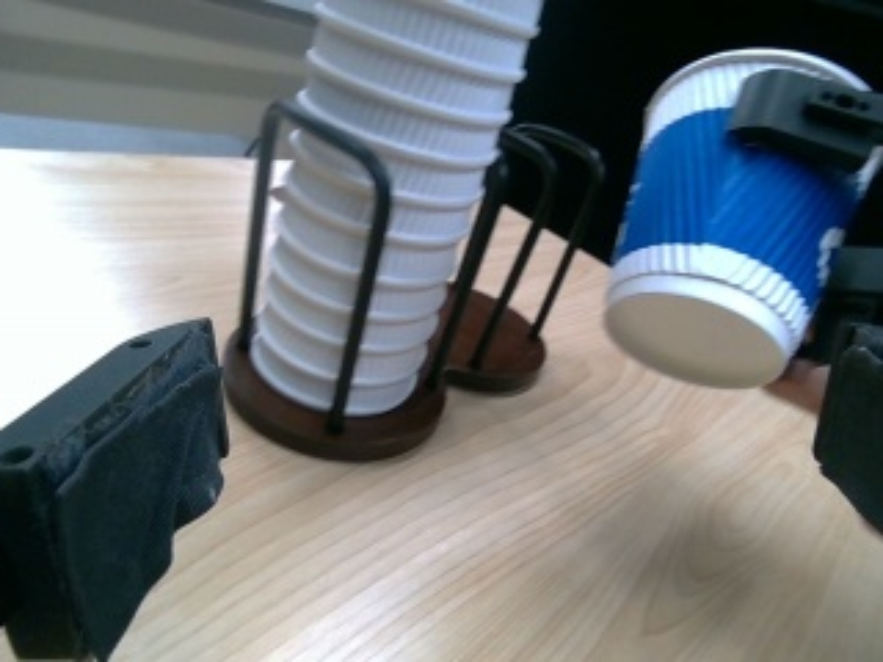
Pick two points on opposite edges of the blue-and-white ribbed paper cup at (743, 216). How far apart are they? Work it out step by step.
True size ≈ 6.2 cm
Endpoints: (632, 190), (839, 239)
Apparent size = √((839 − 632)² + (239 − 190)²) = 213 px
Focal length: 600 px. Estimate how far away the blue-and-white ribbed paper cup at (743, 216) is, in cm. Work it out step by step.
Depth = focal length × true size ÷ apparent size = 600 × 6.2 ÷ 213 = 17.5 cm
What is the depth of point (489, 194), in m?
0.252
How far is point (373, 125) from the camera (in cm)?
20.0
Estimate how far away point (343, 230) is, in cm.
21.9
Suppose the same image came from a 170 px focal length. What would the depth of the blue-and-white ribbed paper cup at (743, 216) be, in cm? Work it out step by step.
Depth = focal length × true size ÷ apparent size = 170 × 6.2 ÷ 213 = 4.9 cm
